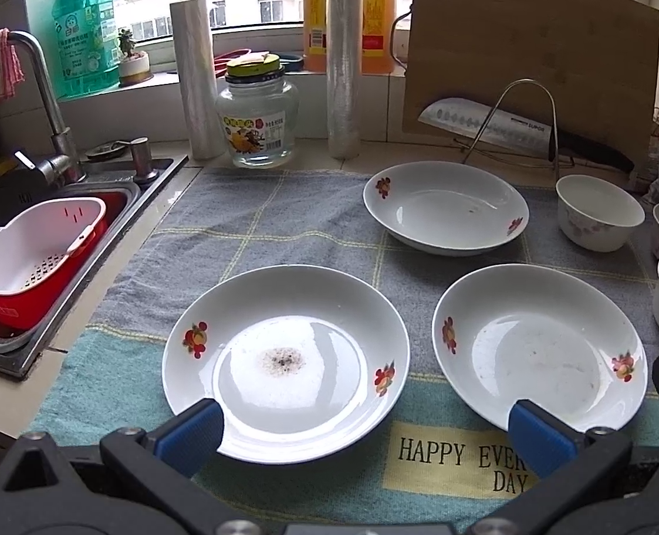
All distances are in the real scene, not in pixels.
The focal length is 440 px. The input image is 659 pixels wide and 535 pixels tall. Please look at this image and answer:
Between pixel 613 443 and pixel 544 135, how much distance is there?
1.693 ft

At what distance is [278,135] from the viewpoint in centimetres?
57.5

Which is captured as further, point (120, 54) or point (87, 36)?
point (120, 54)

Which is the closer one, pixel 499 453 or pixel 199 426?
pixel 199 426

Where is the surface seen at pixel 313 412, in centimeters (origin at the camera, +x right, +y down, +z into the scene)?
(-1.2, 10.1, 29.5)

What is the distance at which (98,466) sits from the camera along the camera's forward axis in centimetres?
8.0

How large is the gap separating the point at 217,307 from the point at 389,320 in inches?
5.52

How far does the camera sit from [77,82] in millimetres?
683

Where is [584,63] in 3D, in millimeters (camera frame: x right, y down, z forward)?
(325, -278, 460)

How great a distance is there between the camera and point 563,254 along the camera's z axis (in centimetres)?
42.8

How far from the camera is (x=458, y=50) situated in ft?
1.618

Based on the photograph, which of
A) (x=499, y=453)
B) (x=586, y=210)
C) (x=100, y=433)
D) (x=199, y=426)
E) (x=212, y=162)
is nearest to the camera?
(x=199, y=426)

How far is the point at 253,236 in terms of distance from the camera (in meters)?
0.470

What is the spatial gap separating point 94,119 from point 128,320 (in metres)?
0.525

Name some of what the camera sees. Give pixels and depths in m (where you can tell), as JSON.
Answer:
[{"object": "cutting board", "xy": [533, 57], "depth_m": 0.474}, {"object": "red-and-white colander", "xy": [36, 256], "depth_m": 0.565}, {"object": "wire stand", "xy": [553, 134]}, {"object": "glass jar", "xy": [255, 119]}]

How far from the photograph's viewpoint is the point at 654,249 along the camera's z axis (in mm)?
409

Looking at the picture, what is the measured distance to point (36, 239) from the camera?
1.845 ft

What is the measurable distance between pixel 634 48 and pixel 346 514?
0.636 meters
